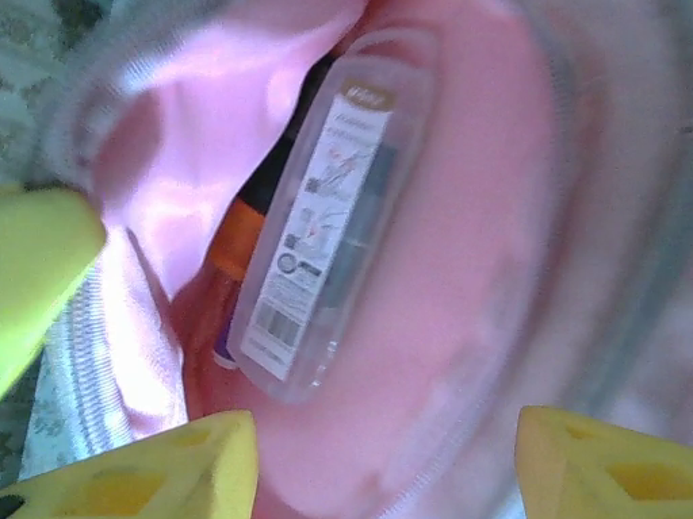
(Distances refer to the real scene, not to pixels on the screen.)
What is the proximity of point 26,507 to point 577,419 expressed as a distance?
0.08 meters

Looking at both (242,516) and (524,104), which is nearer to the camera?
(242,516)

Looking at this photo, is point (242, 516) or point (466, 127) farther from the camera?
point (466, 127)

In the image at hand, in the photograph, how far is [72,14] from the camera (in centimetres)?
69.6

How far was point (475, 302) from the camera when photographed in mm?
165

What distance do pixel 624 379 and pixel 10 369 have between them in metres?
0.15

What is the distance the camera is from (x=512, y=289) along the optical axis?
0.530ft

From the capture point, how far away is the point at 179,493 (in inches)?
2.62

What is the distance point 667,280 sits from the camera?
0.494 feet

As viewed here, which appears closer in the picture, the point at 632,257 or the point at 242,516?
the point at 242,516

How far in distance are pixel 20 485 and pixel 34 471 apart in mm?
618

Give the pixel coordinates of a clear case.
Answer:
(329, 229)

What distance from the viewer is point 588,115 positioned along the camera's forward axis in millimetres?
163

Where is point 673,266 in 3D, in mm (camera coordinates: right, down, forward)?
(97, 2, 151)

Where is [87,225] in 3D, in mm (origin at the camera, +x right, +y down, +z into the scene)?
(-55, -7, 116)

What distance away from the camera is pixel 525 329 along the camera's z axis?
0.16 m

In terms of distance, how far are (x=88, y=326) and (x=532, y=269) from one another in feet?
0.41

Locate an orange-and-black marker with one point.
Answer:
(244,237)

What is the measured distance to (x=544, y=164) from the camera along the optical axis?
0.532 ft
